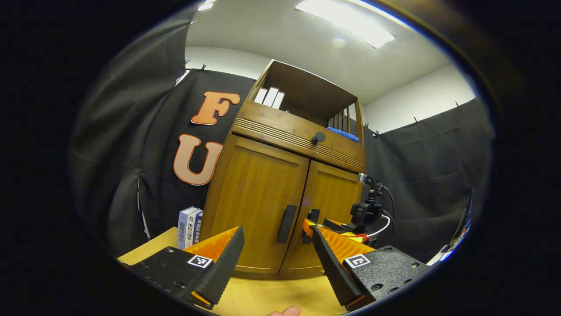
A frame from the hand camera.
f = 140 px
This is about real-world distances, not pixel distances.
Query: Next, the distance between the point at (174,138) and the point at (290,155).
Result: 78.8 cm
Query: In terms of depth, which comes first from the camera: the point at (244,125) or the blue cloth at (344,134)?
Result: The point at (244,125) is closer to the camera.
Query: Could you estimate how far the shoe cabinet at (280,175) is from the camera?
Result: Roughly 43.9 cm from the viewpoint.
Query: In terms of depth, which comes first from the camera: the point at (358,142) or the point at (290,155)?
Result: The point at (290,155) is nearer.
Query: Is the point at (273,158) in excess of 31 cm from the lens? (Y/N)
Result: Y
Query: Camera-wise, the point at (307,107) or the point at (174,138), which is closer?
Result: The point at (174,138) is closest.
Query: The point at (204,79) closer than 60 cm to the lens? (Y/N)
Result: N
